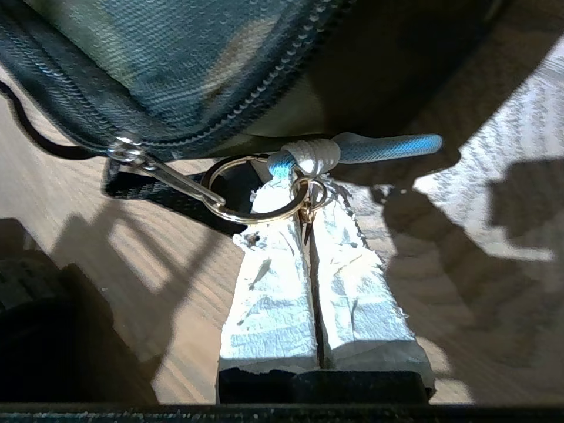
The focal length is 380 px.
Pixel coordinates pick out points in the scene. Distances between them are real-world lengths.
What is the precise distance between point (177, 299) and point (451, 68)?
0.863 feet

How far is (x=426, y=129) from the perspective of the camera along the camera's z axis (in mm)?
215

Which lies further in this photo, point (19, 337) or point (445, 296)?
point (19, 337)

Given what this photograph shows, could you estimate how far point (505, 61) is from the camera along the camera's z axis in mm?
194

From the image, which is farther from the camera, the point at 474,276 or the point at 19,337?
the point at 19,337

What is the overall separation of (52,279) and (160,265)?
0.399 feet

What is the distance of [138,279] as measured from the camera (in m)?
0.341

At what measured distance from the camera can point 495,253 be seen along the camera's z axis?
0.209m

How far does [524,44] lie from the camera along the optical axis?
0.620ft

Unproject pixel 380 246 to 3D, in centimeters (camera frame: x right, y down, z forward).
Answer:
(6.1, 2.2, 23.7)

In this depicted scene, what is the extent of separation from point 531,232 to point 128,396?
0.371 metres

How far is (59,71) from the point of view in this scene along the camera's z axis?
0.100 m

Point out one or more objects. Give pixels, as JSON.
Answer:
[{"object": "metal key ring", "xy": [230, 213]}, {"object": "blue cord", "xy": [391, 145]}, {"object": "zipper slider", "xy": [127, 150]}]

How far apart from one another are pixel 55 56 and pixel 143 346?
0.308 meters

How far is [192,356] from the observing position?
0.322m

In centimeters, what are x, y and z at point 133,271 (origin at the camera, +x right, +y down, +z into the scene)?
(-13.6, 5.5, 34.2)

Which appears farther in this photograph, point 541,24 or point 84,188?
point 84,188

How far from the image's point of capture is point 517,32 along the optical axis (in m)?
0.189
